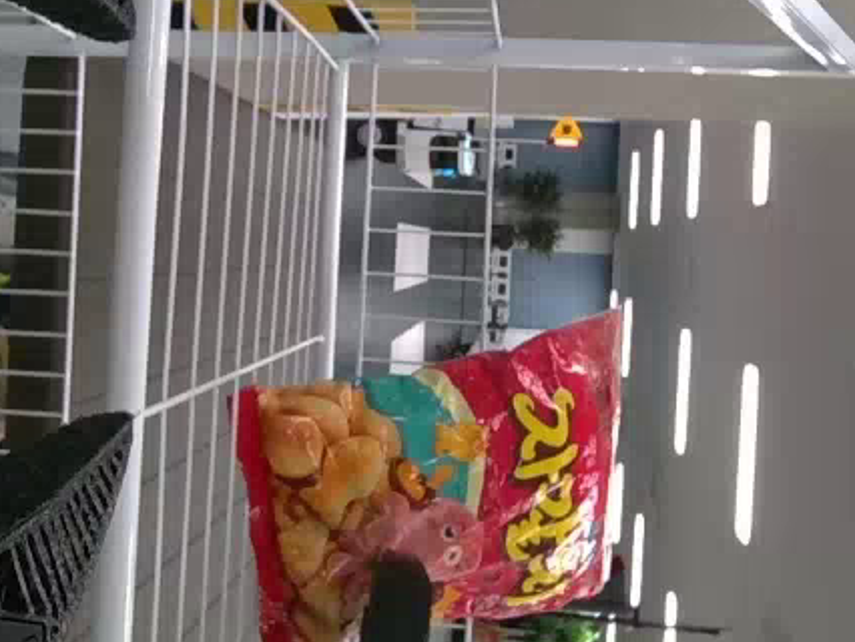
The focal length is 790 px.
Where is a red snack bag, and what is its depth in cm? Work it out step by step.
Pixel: (468, 464)
Edges: (255, 554), (608, 479)
Apparent span = sqrt((608 - 255)^2 + (554 - 479)^2) = 361 px
Physical span ≈ 19.6 cm
Depth = focal length * physical span / apparent span = 790 * 19.6 / 361 = 42.9 cm
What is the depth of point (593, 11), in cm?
149.0
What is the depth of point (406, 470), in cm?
38.4
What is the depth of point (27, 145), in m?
0.52
